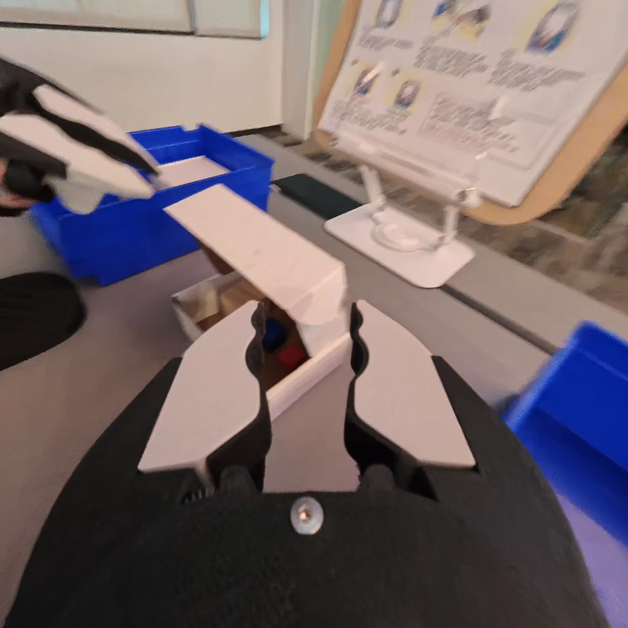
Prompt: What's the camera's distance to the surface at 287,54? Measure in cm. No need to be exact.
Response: The depth is 289 cm.

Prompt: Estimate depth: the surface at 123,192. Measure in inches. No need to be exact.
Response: Around 9 in.

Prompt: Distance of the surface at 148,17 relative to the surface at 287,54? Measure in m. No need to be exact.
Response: Around 1.30 m, point to point.

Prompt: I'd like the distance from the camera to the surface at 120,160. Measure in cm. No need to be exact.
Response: It's 25 cm away.

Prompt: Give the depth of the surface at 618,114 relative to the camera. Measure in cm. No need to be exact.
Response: Depth: 24 cm.

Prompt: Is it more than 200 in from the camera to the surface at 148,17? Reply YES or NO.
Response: NO

